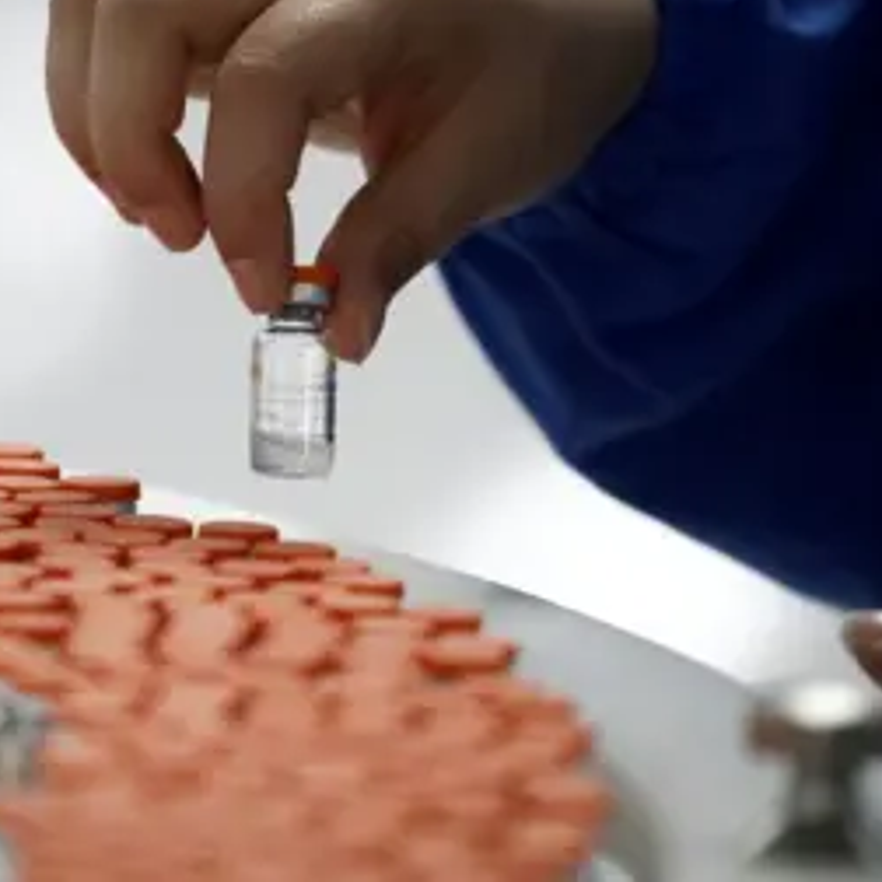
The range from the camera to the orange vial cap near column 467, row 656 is 0.600 metres.
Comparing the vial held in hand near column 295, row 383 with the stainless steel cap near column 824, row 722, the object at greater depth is the vial held in hand.
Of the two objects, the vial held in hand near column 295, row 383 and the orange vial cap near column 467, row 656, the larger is the vial held in hand.
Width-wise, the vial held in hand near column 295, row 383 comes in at 0.016 metres.
